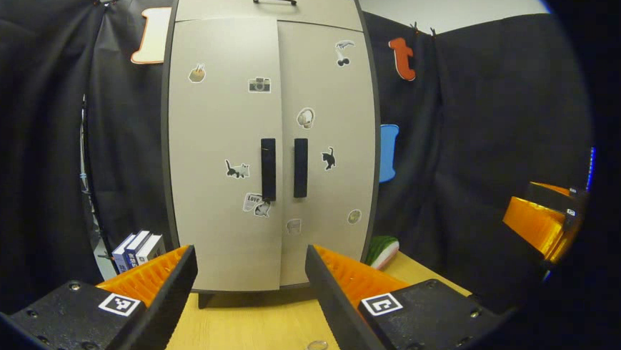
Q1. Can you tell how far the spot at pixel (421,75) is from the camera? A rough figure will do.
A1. It's 40 inches away.

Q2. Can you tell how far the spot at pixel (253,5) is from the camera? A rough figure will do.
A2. It's 16 inches away.

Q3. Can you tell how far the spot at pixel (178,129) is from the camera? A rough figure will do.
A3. It's 16 inches away.

